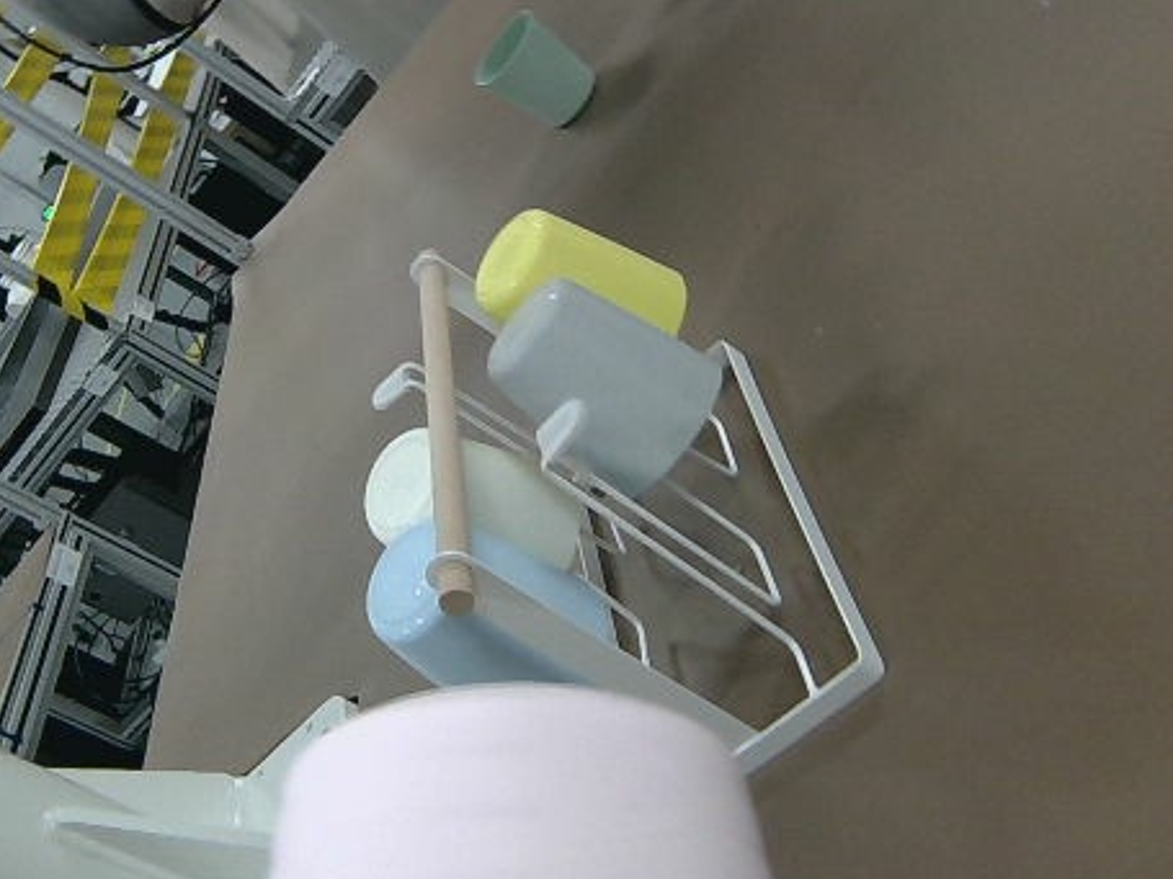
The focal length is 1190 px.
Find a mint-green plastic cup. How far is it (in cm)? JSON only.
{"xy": [527, 68], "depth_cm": 101.1}
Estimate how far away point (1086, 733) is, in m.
0.393
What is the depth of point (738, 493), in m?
0.599
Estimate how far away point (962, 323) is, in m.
0.535
